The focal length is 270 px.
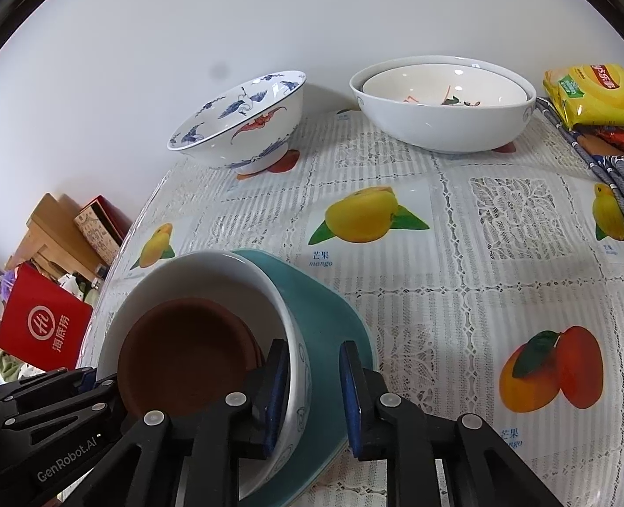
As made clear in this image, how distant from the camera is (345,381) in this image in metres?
0.086

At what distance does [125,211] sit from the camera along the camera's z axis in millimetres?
576

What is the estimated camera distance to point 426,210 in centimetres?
18.9

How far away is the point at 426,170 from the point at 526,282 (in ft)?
0.433

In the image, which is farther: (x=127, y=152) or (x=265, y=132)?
(x=127, y=152)

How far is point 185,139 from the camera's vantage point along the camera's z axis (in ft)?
0.981

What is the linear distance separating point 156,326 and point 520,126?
0.984ft

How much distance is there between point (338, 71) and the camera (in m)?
0.315

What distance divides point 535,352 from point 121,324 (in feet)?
0.787

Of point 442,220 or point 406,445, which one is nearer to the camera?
point 406,445

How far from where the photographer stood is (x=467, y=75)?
0.241 m

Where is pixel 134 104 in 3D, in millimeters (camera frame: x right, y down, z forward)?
(-318, -280, 358)

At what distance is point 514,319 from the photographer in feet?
0.410

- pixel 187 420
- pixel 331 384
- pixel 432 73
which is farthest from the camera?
pixel 432 73

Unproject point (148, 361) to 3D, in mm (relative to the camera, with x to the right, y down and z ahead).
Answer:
(-82, 51, 109)

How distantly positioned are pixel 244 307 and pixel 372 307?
3.07 inches

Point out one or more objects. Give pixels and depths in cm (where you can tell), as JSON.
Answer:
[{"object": "white bowl", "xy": [275, 297], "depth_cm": 10.2}, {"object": "blue-crane patterned bowl", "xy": [244, 117]}, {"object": "red bag", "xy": [42, 328]}, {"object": "teal plate", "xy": [328, 323], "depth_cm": 12.1}, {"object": "brown dish", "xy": [187, 358], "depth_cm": 11.7}]

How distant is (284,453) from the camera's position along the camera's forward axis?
2.77 inches
